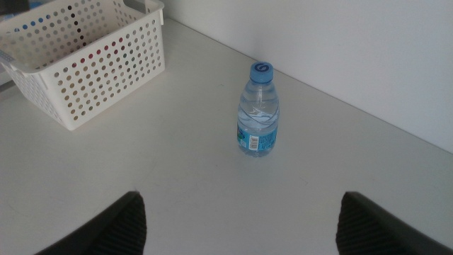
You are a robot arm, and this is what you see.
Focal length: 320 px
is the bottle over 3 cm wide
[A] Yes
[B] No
A
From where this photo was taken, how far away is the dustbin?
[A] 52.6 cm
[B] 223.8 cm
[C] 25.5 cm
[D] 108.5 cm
A
